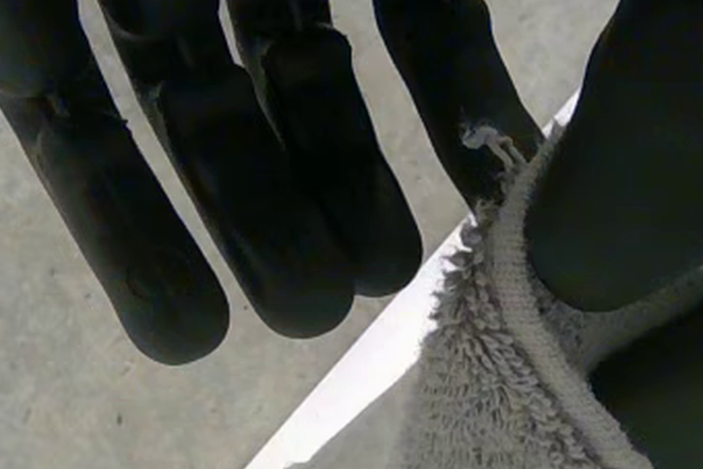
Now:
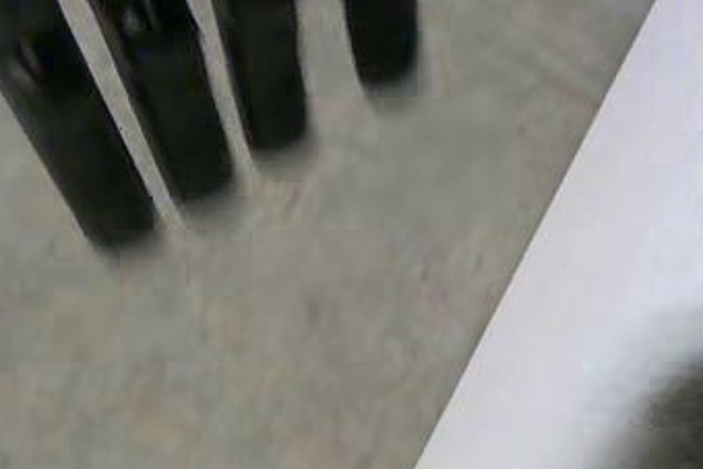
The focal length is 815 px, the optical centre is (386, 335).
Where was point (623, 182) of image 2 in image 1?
[361, 393]
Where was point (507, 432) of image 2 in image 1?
out of view
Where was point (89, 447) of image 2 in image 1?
out of view
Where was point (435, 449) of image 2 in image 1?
out of view
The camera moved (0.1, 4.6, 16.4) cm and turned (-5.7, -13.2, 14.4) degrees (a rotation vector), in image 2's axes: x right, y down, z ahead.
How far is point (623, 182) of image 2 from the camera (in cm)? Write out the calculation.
In image 1: (361, 393)
Lens distortion: small
Without the rotation = (361, 393) rotated by (5.7, 13.2, -14.4) degrees = (554, 293)
Parallax in y = 293 - 182 = 111 px
Pixels from centre = 293 - 335 = -42 px
Depth = (focal length × move down - pixels from centre × move ahead) / parallax = (815 × 4.6 - (-42) × 16.4) / 111 = (3749 - (-688.8)) / 111 = 4437.8 / 111 = 40.0 cm
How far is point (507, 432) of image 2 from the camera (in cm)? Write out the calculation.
In image 1: out of view, so can't triangulate
Estimated depth ≈ 37.0 cm
